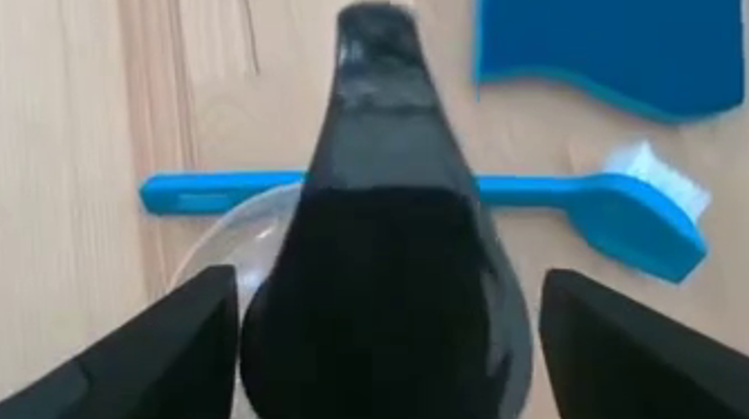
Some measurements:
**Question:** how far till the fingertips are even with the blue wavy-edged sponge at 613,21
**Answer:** Approximately 19.3 cm

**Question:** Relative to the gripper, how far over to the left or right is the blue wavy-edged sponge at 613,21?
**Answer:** Right: 9.9 cm

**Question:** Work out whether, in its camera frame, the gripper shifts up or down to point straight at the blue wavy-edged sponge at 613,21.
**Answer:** Up

